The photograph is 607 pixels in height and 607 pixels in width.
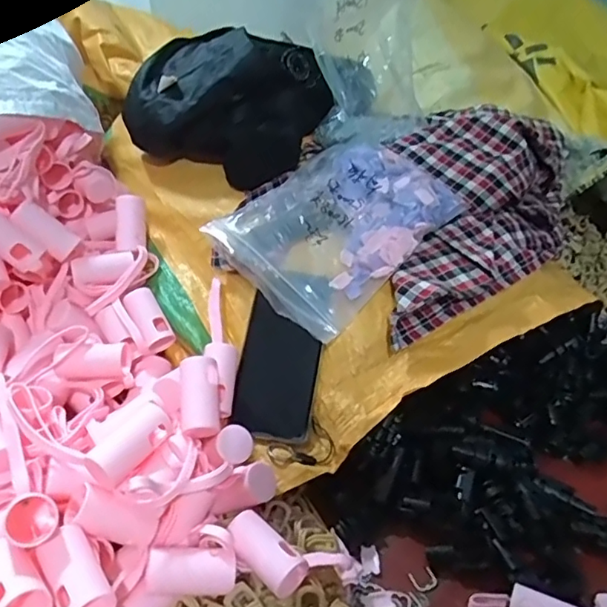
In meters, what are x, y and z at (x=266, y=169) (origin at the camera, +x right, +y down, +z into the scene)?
(-0.040, -0.145, 0.606)

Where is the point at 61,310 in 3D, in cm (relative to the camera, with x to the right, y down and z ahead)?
(-23.6, 0.7, 54.6)

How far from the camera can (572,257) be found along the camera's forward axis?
80.8 cm

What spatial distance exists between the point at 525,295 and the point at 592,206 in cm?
33.7

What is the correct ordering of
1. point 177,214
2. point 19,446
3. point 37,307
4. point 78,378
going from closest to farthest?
1. point 19,446
2. point 78,378
3. point 37,307
4. point 177,214

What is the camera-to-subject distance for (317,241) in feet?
1.75

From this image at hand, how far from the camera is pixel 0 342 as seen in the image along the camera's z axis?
0.52 metres

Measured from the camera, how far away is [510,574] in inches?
17.02

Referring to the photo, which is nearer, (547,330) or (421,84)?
(547,330)

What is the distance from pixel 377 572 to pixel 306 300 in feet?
0.76

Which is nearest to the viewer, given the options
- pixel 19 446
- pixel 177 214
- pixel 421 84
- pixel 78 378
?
pixel 19 446

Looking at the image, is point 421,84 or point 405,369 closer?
point 405,369

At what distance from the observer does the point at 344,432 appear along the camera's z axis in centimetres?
48.6

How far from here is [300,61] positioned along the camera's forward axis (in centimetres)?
61.9

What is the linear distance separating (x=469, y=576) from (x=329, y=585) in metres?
0.11

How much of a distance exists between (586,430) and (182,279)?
446 mm

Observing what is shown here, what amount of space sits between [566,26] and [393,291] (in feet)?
2.96

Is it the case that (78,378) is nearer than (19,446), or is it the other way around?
(19,446)

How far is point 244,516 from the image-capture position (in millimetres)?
433

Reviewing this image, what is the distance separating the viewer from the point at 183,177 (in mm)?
661

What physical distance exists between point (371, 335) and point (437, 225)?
140 mm

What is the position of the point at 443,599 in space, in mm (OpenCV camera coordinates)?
(109, 230, 435)

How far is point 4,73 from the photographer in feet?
1.71
